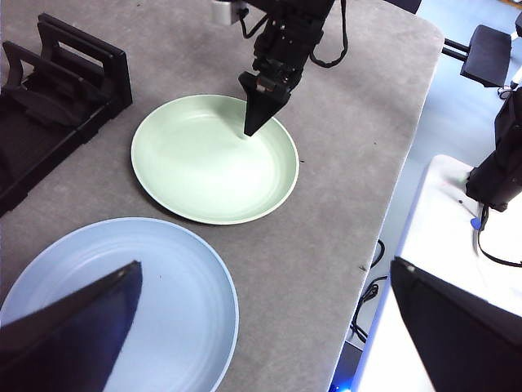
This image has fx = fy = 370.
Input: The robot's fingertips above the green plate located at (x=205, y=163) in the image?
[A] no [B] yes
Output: [A] no
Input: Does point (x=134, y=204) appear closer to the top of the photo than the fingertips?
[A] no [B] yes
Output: [B] yes
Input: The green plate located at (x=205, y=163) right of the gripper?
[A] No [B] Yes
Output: [A] No
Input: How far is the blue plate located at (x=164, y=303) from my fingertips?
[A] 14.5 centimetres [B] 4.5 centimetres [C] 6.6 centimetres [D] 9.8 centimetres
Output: [B] 4.5 centimetres
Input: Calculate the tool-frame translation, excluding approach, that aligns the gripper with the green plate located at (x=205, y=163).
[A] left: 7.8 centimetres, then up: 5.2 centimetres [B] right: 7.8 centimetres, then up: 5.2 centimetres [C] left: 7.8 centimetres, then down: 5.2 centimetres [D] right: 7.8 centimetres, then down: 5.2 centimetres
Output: [C] left: 7.8 centimetres, then down: 5.2 centimetres
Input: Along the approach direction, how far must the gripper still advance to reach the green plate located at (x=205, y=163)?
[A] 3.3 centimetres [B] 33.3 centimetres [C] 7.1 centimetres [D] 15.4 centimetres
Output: [B] 33.3 centimetres
